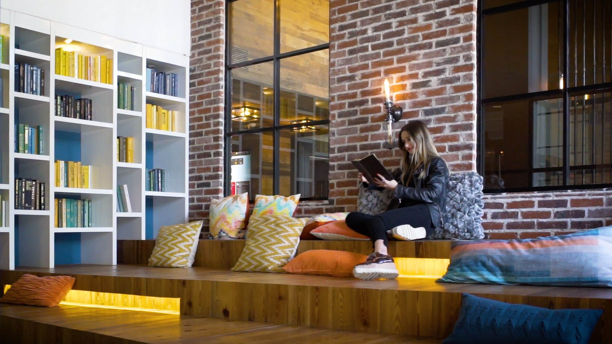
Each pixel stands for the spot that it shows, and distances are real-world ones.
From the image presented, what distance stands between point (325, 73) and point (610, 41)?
2287 millimetres

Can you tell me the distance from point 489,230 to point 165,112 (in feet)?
10.9

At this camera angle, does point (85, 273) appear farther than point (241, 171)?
No

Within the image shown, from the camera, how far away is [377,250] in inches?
148

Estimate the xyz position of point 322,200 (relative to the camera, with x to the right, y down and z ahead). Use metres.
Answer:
(0.14, 0.24, 5.43)

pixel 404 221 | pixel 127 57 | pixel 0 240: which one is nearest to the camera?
pixel 404 221

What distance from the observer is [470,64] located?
14.9ft

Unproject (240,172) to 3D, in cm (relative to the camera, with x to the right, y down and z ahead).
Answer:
(-63, 0, 612)

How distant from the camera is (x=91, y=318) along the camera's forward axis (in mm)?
3709

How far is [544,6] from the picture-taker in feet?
14.5

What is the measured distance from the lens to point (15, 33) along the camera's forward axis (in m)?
5.27

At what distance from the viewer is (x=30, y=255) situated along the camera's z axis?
209 inches

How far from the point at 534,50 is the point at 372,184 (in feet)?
4.79

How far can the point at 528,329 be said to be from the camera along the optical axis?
2.40 meters

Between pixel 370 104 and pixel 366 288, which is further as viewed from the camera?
pixel 370 104

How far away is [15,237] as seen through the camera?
539 centimetres

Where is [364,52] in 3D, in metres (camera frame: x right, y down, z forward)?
(0.47, -0.96, 5.14)

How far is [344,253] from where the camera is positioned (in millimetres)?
3910

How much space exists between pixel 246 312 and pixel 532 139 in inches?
90.4

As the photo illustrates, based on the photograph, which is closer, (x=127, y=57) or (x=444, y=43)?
(x=444, y=43)

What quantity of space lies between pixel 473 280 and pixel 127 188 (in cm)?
364

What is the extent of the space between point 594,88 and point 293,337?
262cm

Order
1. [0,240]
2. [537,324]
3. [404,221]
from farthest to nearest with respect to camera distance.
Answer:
[0,240]
[404,221]
[537,324]
